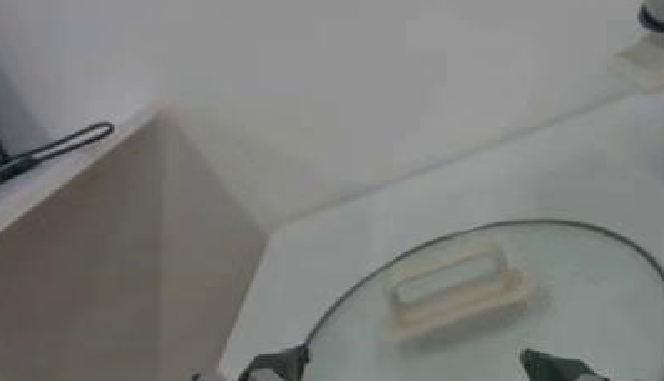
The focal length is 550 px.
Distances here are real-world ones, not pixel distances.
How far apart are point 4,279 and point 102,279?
0.134m

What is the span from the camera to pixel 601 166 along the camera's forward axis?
1.661 feet

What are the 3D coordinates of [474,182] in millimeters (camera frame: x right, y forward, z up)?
(157, 592, 8)

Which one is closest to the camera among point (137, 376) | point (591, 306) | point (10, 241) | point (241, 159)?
point (591, 306)

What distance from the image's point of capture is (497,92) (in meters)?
0.637

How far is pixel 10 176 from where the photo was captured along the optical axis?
0.550 m

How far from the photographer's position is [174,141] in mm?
702

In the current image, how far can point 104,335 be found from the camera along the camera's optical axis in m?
0.813

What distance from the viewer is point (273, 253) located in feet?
2.137

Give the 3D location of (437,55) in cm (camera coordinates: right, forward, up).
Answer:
(12.2, 62.9, 15.3)

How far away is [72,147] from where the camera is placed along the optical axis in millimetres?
536

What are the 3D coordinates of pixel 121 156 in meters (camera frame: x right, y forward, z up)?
(-0.253, 0.706, 0.040)

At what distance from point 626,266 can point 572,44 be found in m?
0.328

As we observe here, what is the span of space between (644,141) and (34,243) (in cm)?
74.7

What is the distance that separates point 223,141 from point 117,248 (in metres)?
0.211

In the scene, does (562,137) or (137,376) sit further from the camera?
(137,376)

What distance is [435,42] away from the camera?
0.624m

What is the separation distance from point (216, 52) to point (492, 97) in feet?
1.060

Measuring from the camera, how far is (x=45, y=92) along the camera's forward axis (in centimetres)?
69.5

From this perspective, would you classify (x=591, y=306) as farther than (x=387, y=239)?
No

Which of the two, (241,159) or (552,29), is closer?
(552,29)

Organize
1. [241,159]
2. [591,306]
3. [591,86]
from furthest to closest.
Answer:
[241,159]
[591,86]
[591,306]

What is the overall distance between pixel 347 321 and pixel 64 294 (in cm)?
50.5
